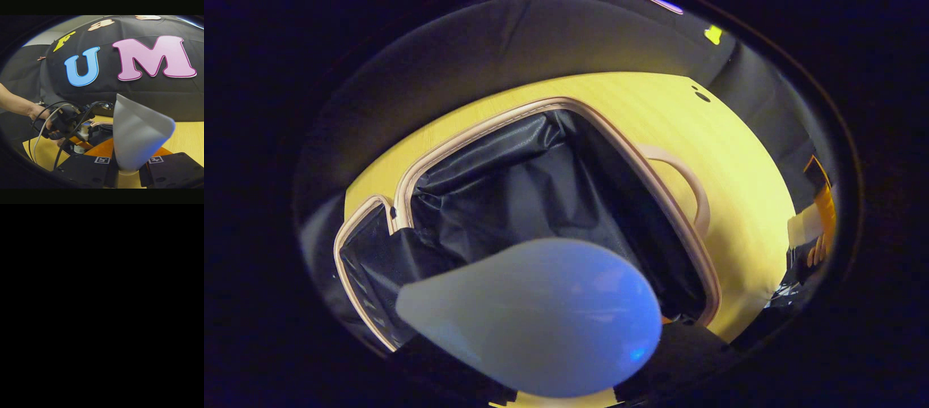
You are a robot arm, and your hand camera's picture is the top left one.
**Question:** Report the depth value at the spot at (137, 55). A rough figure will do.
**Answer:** 35 centimetres

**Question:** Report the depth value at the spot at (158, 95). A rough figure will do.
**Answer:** 36 centimetres

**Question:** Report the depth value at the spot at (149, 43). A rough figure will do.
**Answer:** 29 centimetres

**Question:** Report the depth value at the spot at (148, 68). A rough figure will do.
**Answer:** 34 centimetres

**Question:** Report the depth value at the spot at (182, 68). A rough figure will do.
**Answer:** 24 centimetres

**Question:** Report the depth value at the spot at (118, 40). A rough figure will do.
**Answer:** 39 centimetres

